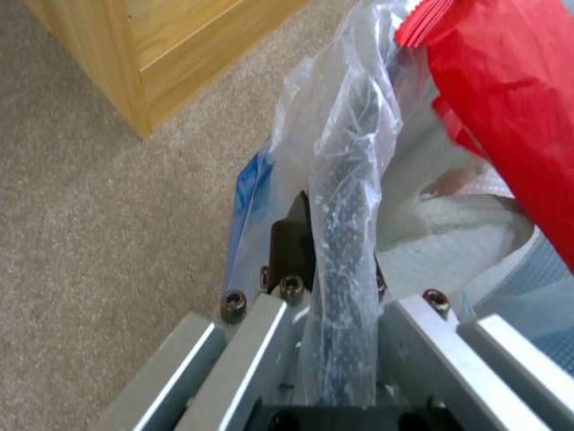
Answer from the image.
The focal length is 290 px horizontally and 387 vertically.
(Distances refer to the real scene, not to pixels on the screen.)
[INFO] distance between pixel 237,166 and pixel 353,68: 36.3 centimeters
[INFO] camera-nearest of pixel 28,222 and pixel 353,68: pixel 353,68
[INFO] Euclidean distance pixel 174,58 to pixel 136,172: 13.4 centimeters
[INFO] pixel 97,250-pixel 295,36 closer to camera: pixel 97,250
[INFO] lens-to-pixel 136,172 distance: 42.3 centimeters
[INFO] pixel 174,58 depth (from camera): 41.2 centimeters
